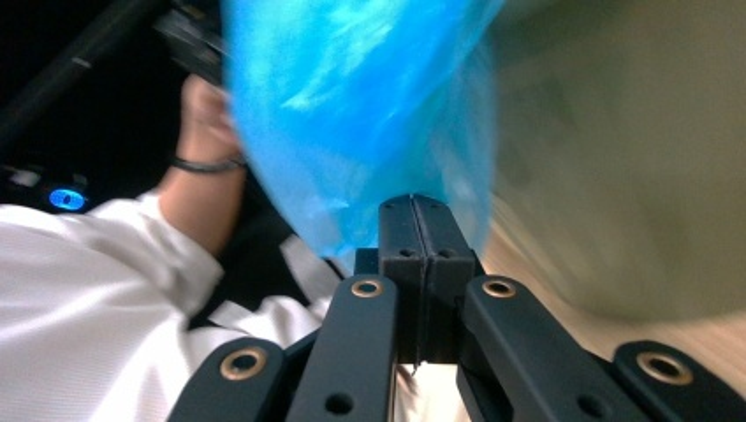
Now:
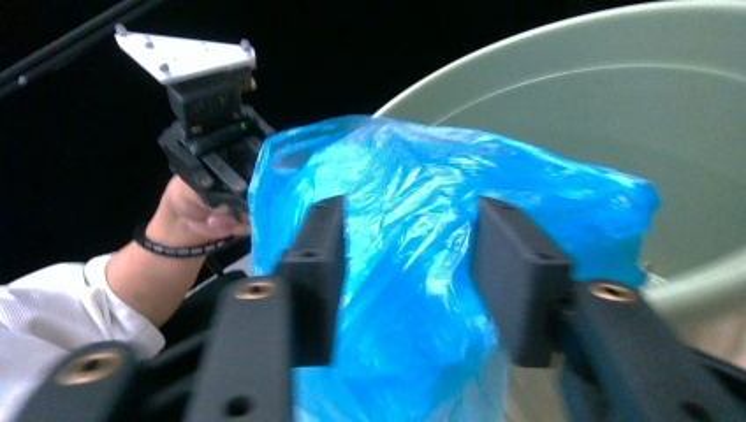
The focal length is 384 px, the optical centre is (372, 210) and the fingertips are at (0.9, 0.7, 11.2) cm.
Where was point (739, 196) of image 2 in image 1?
out of view
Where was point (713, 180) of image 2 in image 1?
out of view
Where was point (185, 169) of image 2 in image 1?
[193, 53]
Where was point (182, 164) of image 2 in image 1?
[188, 48]
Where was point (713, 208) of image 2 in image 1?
out of view
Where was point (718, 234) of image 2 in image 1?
out of view
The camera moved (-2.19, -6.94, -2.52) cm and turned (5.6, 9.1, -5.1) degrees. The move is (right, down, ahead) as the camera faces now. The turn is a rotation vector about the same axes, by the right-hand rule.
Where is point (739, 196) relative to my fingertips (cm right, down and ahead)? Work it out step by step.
In image 1: out of view, so can't triangulate
Estimated depth ≈ 18.4 cm
Right of the camera ≈ 17.8 cm
Down from the camera ≈ -0.7 cm
Offset = (right, down, depth) − fingertips = (17.8, -0.7, 18.4) − (0.9, 0.7, 11.2) = (16.9, -1.4, 7.2) cm
Between the fingers? no
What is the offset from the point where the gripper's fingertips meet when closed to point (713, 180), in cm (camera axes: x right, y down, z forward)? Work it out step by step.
In image 1: out of view, so can't triangulate
Estimated depth ≈ 19.6 cm
Right of the camera ≈ 17.6 cm
Down from the camera ≈ -1.6 cm
Offset = (right, down, depth) − fingertips = (17.6, -1.6, 19.6) − (0.9, 0.7, 11.2) = (16.7, -2.3, 8.4) cm
Between the fingers? no
